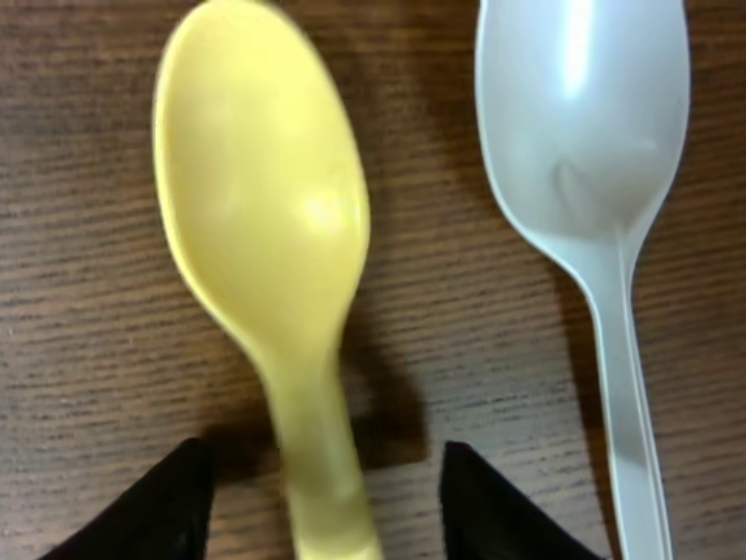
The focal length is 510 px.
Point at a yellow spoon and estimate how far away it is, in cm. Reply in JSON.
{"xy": [263, 234], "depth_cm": 8.4}
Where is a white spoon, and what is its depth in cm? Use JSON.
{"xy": [585, 140], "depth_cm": 9.0}
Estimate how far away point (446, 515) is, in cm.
8.8
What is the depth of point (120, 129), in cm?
8.5
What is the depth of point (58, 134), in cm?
8.4
